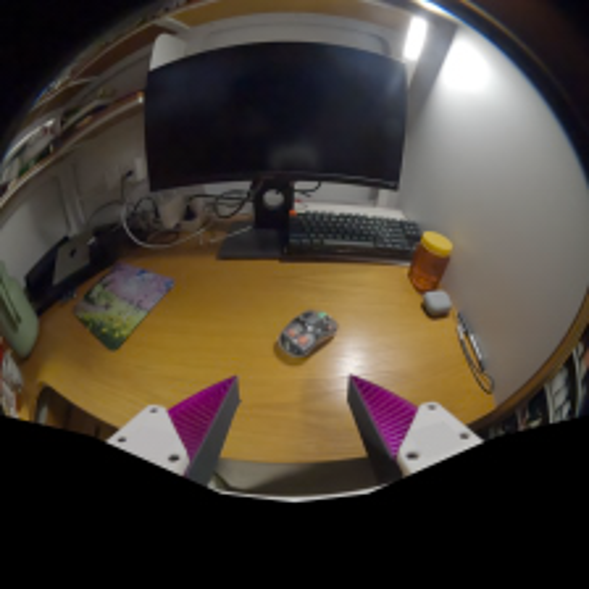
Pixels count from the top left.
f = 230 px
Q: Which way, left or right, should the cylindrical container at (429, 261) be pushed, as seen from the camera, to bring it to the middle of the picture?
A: left
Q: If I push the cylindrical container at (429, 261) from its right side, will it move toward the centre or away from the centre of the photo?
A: toward the centre
